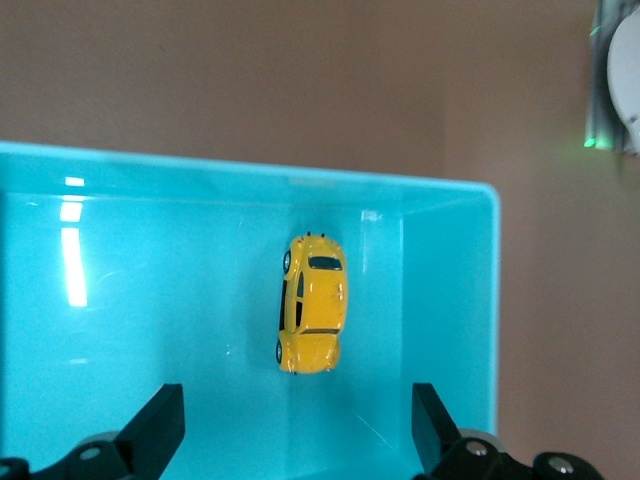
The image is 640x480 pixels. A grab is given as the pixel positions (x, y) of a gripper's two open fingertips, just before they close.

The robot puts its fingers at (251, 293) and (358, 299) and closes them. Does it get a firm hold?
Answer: Yes

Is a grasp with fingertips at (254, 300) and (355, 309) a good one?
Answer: Yes

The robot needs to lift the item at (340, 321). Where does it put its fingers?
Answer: [[250, 306], [359, 292]]

